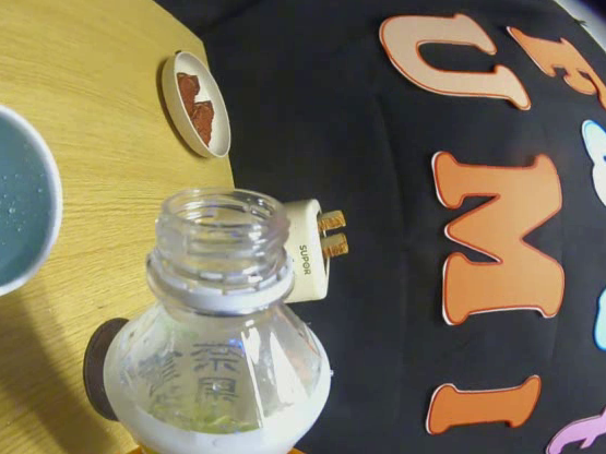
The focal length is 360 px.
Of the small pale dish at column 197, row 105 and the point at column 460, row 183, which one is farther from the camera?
the point at column 460, row 183
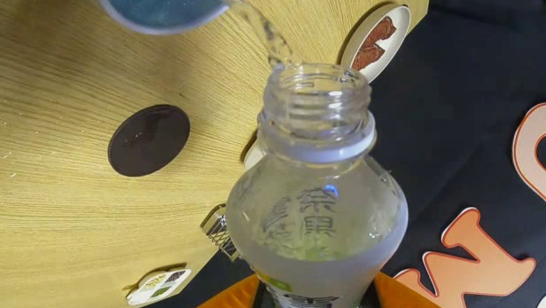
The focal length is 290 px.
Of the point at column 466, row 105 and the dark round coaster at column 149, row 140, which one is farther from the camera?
the point at column 466, row 105
